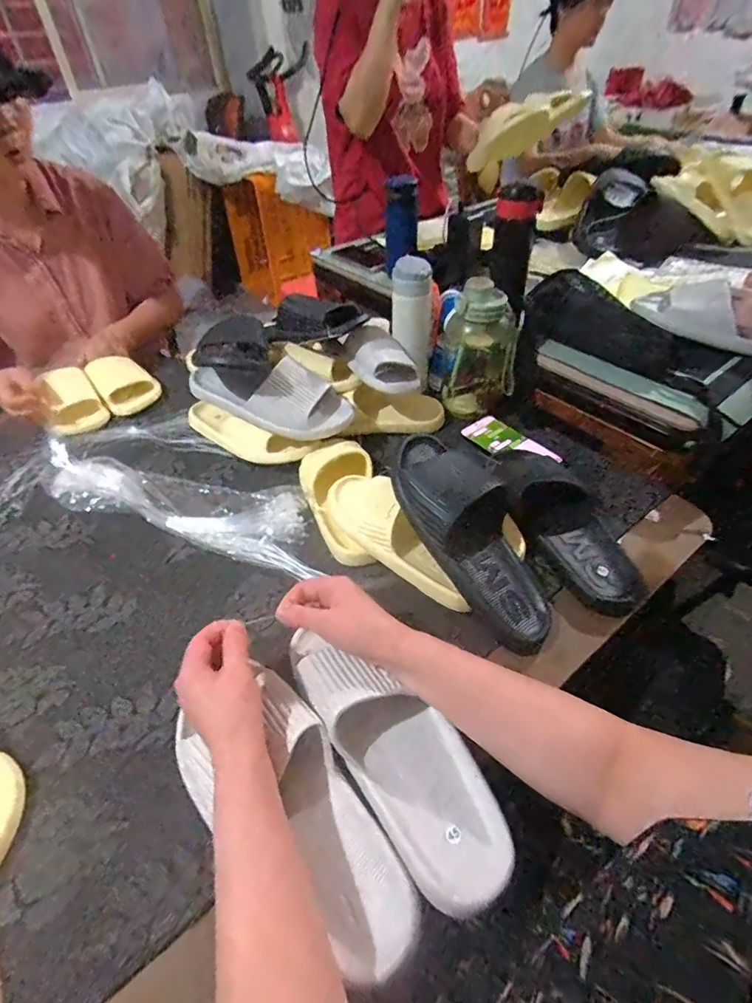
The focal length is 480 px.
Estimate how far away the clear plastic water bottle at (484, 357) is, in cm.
79.6
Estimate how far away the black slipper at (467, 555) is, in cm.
56.3
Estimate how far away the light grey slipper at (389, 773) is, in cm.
43.5
